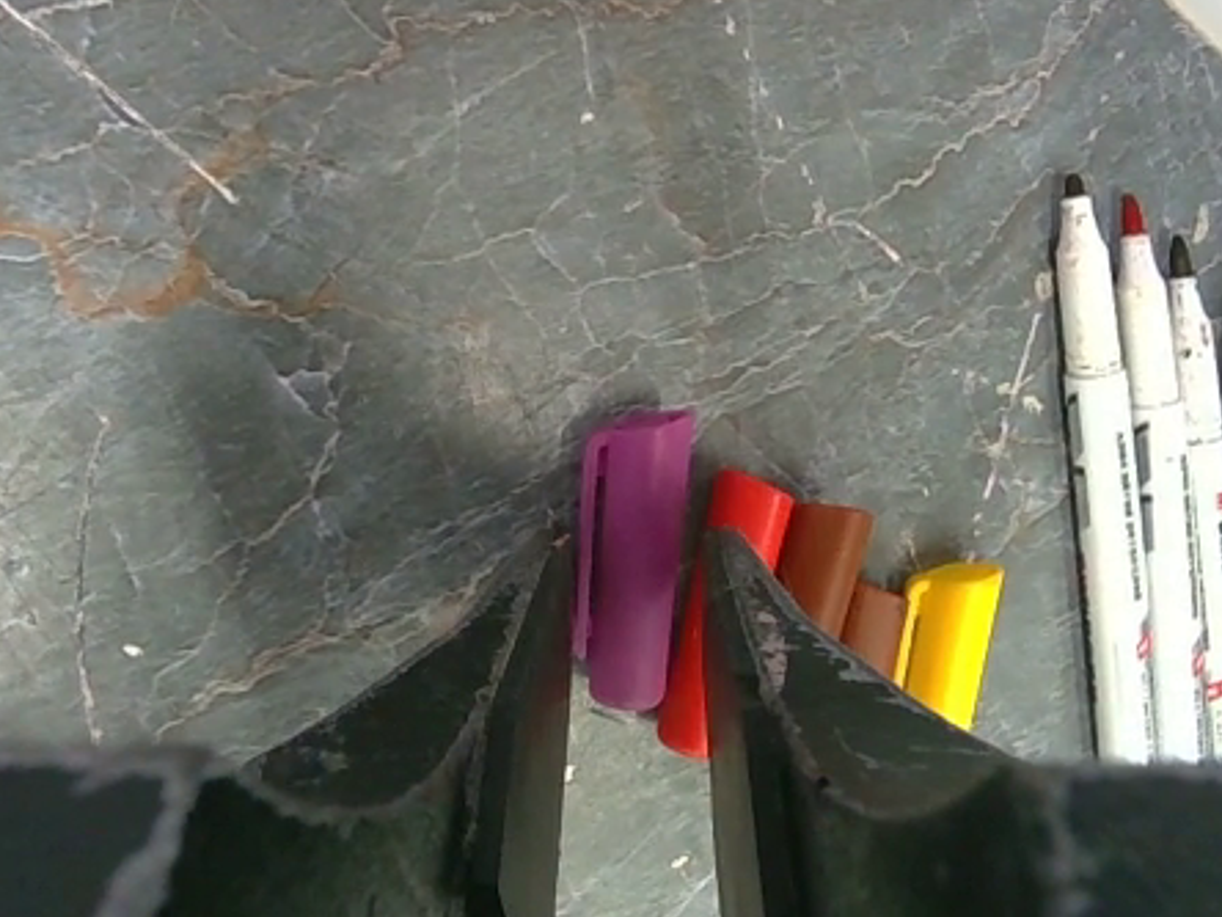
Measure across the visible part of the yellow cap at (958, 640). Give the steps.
True size ≈ 1.3 cm
Endpoints: (906, 630), (987, 647)
Apparent size = sqrt((987 - 906)^2 + (647 - 630)^2) = 83 px
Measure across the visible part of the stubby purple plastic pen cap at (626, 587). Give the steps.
True size ≈ 4.2 cm
Endpoints: (618, 705), (640, 414)
Apparent size = sqrt((640 - 618)^2 + (705 - 414)^2) = 292 px
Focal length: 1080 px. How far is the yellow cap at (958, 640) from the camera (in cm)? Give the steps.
Depth = focal length * true size / apparent size = 1080 * 1.3 / 83 = 16.9 cm
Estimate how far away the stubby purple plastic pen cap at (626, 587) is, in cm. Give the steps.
Depth = focal length * true size / apparent size = 1080 * 4.2 / 292 = 15.5 cm
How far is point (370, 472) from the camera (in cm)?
14.1
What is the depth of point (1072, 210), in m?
0.171
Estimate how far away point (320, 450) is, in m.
0.138
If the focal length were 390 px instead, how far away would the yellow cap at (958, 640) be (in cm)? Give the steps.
Depth = focal length * true size / apparent size = 390 * 1.3 / 83 = 6.1 cm
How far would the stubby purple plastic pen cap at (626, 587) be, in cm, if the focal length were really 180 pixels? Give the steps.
Depth = focal length * true size / apparent size = 180 * 4.2 / 292 = 2.6 cm
